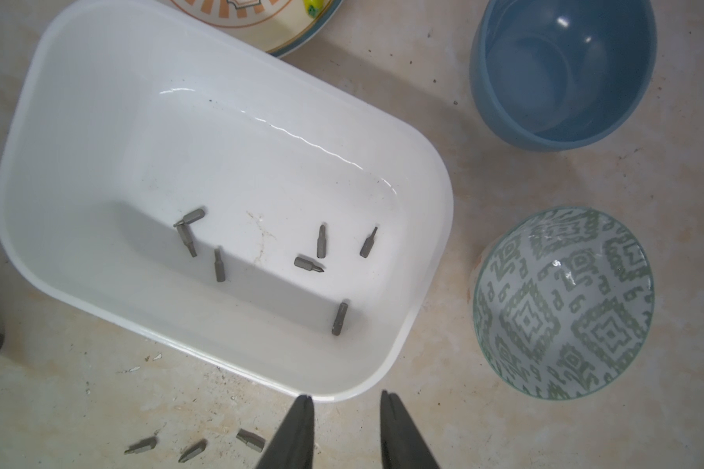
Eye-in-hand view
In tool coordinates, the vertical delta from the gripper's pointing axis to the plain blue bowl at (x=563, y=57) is 11.9 cm up.
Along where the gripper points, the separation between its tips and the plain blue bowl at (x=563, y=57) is 18.5 cm.
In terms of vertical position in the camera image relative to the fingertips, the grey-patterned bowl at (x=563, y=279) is further up.
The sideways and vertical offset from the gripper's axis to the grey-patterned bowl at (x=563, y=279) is 16.4 cm right and 2.7 cm down.
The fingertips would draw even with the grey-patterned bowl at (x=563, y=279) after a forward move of 11.5 cm.
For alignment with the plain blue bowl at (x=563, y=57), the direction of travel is right.
